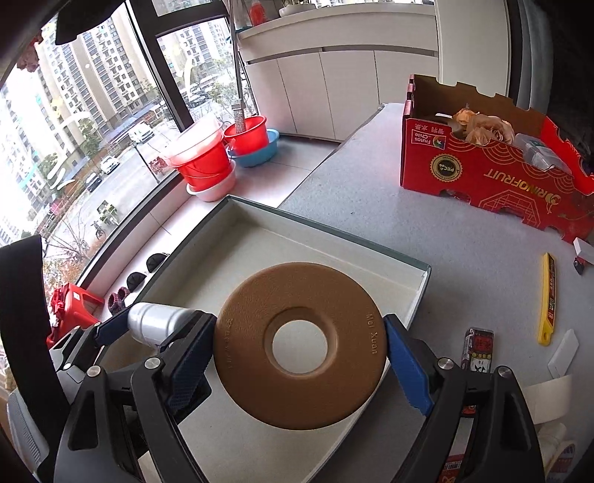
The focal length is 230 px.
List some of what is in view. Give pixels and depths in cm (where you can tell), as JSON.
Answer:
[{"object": "bottle", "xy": [156, 321], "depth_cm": 13.9}, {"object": "grey table", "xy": [389, 216], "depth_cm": 21.3}, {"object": "brown ring-shaped disc", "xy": [301, 346]}, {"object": "yellow utility knife", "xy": [548, 297]}, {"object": "red cardboard fruit box", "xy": [493, 166]}]

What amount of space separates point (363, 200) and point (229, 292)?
6.40 inches

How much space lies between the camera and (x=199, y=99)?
1101mm

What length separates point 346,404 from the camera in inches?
3.24

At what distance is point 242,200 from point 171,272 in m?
0.10

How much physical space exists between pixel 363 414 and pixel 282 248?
0.16 metres

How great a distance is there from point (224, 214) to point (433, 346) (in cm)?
22.8

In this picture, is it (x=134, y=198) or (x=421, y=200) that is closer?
(x=421, y=200)

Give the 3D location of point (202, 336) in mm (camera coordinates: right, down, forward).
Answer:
(-43, 36, 89)

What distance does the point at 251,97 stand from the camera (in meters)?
1.29

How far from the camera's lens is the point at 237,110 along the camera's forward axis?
1128mm

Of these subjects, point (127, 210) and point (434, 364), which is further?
point (127, 210)

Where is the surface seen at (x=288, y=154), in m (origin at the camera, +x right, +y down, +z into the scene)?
(-0.070, -0.620, 1.331)

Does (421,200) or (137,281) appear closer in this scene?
(421,200)

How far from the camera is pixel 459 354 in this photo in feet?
0.41

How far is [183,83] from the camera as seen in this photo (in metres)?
0.97

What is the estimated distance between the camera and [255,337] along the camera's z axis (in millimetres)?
97

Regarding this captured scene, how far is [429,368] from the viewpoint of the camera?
0.07 meters
